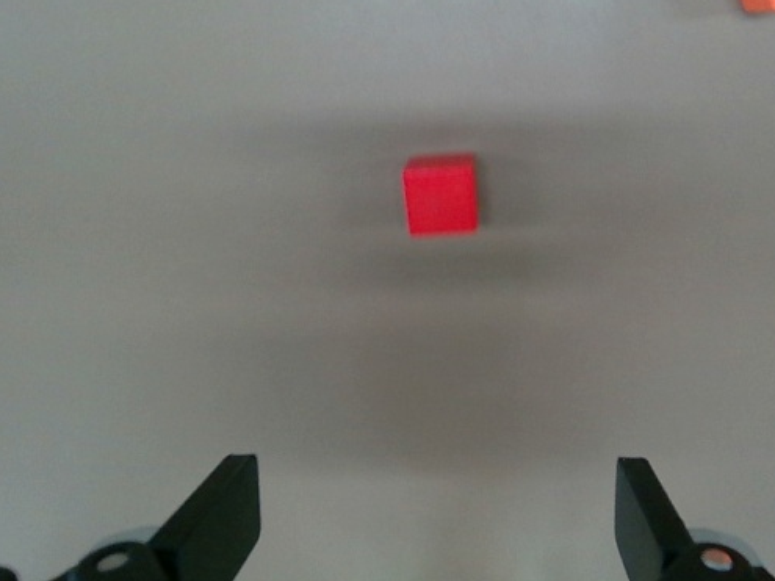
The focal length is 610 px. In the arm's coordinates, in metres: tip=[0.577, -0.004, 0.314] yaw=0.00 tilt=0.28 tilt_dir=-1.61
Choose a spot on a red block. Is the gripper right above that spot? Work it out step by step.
Red block: at (439, 184)
Where the gripper would land: (465, 189)
Error right in the picture ~ -0.018 m
Error up in the picture ~ 0.005 m
Picture right, in the arm's axes = (cos(yaw), sin(yaw)) = (cos(0.00), sin(0.00)) = (1.000, 0.000)
Picture up, in the arm's axes = (-sin(yaw), cos(yaw)) = (0.000, 1.000)
Move = error right * picture right + error up * picture up = -0.018 * (1.000, 0.000) + 0.005 * (0.000, 1.000) = (-0.018, 0.005) m
Goal = tip + move = (0.577, -0.004) + (-0.018, 0.005) = (0.559, 0.001) m
Length of the move = sqrt((-0.018)**2 + 0.005**2) = 0.019 m
Lined up (within 0.02 m)? 0.019 < 0.02, so yes
